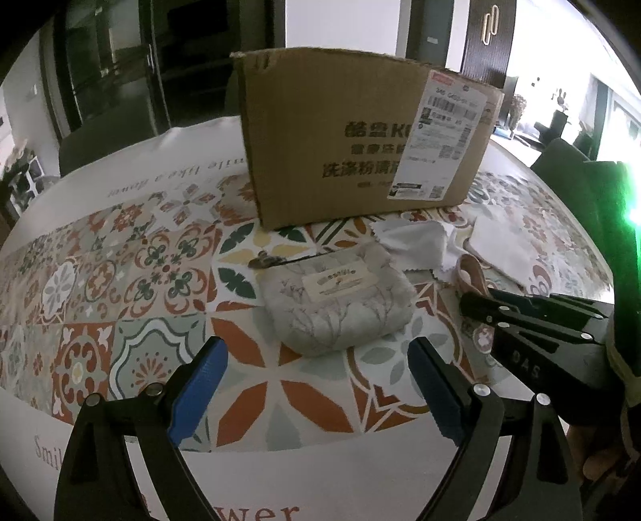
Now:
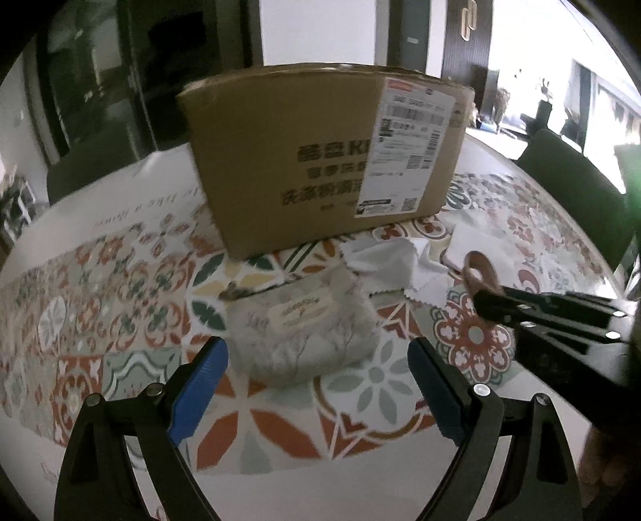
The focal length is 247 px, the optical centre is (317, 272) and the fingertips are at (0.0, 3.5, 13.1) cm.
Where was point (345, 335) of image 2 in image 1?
[385, 304]
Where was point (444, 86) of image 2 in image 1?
[479, 85]
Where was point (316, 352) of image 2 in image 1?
[358, 318]
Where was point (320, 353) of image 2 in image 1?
[362, 319]
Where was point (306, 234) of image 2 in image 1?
[339, 210]
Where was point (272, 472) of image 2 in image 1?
[301, 448]
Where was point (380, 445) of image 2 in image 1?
[412, 419]
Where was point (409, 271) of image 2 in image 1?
[439, 252]
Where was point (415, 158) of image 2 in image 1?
[447, 149]
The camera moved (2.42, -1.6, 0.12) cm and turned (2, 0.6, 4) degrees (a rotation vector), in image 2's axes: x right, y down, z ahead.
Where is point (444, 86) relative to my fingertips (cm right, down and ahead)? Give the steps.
Same point in image 1: (479, 85)
Lens distortion: too large to triangulate
Depth ≈ 13.4 cm
Right of the camera ≈ 10.0 cm
Down from the camera ≈ -14.7 cm
From the fingertips = (right, down, depth) - fingertips = (10.0, -14.7, 13.4) - (0.0, 3.5, 13.1) = (10.0, -18.2, 0.3) cm
Between the fingers? no
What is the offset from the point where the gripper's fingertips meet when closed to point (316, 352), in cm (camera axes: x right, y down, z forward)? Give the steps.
Same point in image 1: (358, 318)
Lens distortion: small
Without the rotation = (358, 318) rotated by (-2, -0.6, -4) degrees = (359, 324)
Disparity in x = 359 - 316 = 43 px
Pixels from centre = 359 - 317 = 42 px
Depth = (focal length × move right - pixels from centre × move ahead) / disparity = (247 × 2.42 - 42 × 0.12) / 43 = (597.74 - 5.04) / 43 = 592.7 / 43 = 13.8 cm
Right of the camera = (x - centre x) × depth / focal length = (316 - 317) × 13.8 / 247 = -0.1 cm
Down from the camera = (y - centre y) × depth / focal length = (352 - 272) × 13.8 / 247 = 4.5 cm
From the fingertips = (right, down, depth) - fingertips = (-0.1, 4.5, 13.8) - (0.0, 3.5, 13.1) = (-0.1, 1.0, 0.7) cm
Between the fingers? maybe
